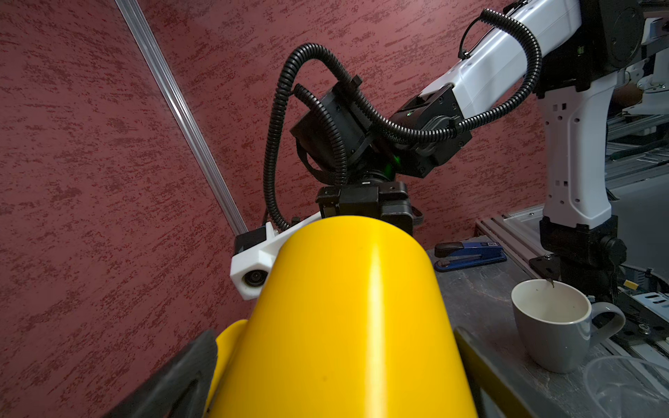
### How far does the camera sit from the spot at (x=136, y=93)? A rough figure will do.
About 570mm from the camera.

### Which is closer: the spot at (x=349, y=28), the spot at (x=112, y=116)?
the spot at (x=112, y=116)

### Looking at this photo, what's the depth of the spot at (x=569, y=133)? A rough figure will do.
Its depth is about 315mm.

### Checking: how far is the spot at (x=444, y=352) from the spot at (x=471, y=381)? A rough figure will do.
The distance is about 29mm.

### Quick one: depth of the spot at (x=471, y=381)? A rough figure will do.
82mm or so.

